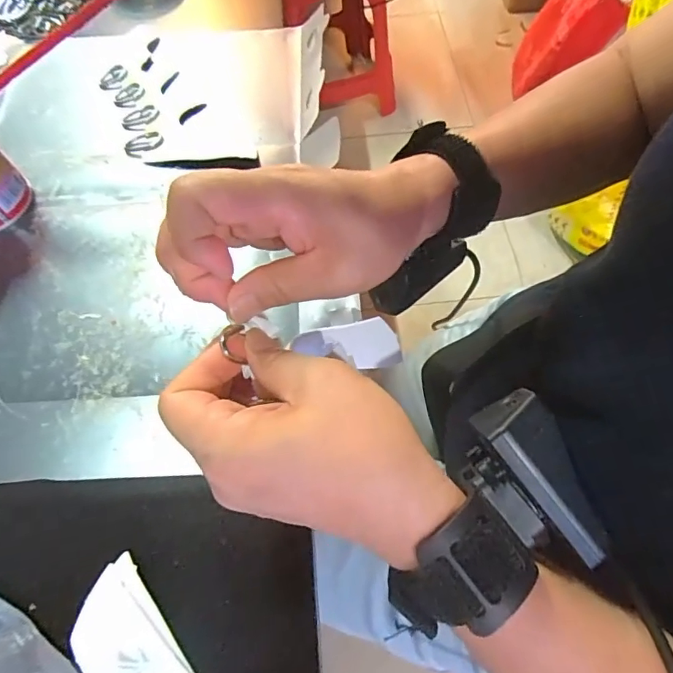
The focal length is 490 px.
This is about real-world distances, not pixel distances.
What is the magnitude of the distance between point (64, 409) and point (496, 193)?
28.5 centimetres

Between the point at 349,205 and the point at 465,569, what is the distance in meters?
0.143

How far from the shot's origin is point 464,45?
1.730 m

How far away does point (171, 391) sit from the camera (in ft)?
0.630

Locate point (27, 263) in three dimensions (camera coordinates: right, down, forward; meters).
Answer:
(-0.227, -0.054, 0.371)

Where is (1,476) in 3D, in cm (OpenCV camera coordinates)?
(-18.7, 7.9, 28.3)

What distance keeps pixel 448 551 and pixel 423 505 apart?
0.017m

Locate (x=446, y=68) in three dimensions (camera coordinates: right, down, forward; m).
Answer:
(0.395, -0.956, 1.721)

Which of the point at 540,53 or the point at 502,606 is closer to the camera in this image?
the point at 502,606

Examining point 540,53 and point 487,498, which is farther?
point 540,53

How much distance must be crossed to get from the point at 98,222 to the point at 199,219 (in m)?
0.235

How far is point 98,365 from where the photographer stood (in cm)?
32.6

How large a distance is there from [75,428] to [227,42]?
1.257ft

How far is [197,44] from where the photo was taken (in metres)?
0.471

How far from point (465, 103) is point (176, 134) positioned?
154.3 cm

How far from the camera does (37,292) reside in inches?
14.11

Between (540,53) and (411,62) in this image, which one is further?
(411,62)

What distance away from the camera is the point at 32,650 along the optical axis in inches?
9.99

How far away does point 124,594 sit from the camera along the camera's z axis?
0.832 ft

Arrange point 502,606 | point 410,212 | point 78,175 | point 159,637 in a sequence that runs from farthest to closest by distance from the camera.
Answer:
point 78,175 → point 159,637 → point 410,212 → point 502,606

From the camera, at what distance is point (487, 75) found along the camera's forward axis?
1.697 m

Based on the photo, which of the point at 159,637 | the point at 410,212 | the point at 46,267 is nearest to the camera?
the point at 410,212

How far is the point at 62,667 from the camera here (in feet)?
0.818
